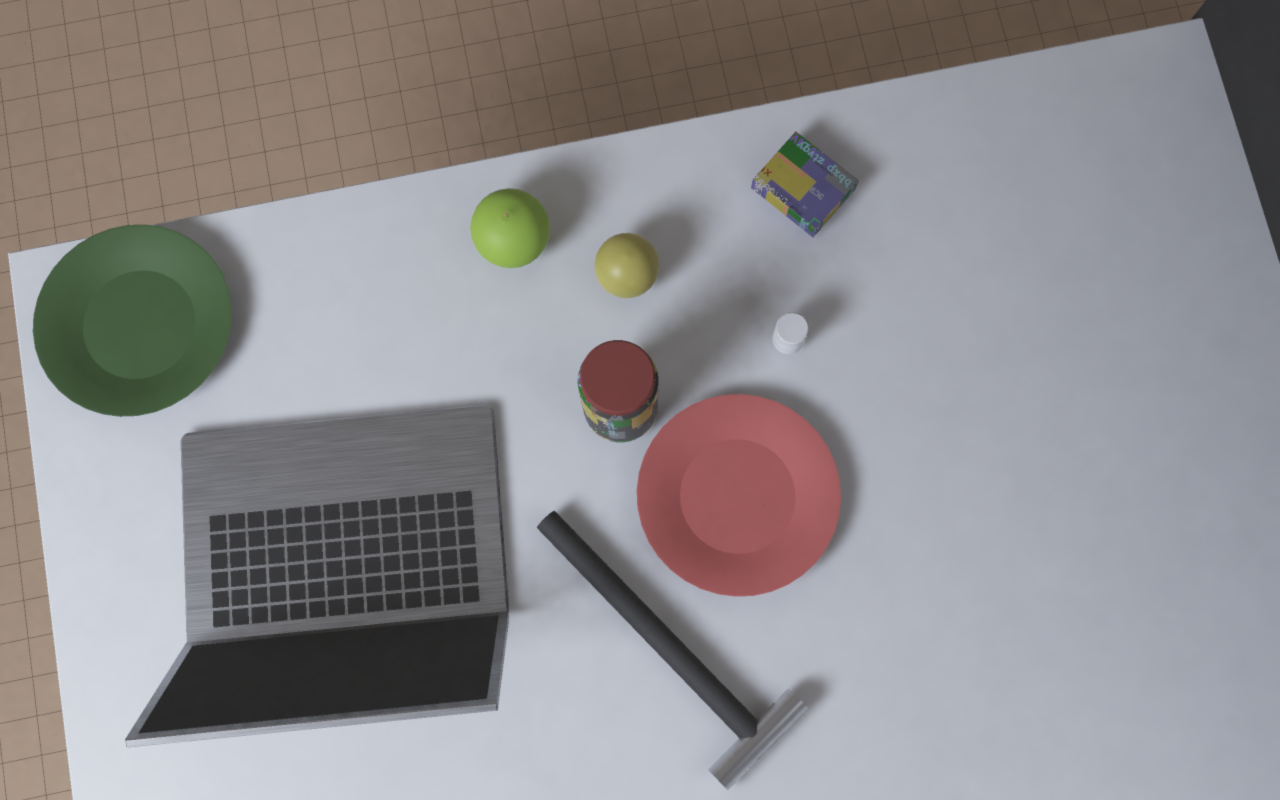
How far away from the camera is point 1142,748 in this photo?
1391 mm

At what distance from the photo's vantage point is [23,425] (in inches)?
85.74

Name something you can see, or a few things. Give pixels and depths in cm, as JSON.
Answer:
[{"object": "jar", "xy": [619, 390], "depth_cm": 132.6}, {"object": "plate", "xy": [738, 495], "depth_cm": 144.2}]

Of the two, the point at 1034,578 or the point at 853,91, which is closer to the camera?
the point at 1034,578

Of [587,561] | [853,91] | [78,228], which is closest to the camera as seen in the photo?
[587,561]

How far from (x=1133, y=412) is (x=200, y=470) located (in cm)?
94.9

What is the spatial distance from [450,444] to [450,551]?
108mm

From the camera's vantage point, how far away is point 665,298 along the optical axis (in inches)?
58.67

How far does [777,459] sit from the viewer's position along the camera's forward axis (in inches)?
57.07

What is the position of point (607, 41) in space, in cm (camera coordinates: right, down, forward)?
(-5.2, -57.6, 230.2)

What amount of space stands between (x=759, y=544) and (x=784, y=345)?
0.20 metres

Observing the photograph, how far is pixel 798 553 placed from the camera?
142.0 cm

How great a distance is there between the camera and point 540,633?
1.42 metres

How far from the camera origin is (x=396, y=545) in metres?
1.43

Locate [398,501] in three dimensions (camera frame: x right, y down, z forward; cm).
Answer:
(-24.2, 10.2, 143.6)

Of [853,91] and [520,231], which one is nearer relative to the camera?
[520,231]

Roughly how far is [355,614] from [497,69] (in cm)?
115.3

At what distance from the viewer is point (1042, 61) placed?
1542 millimetres
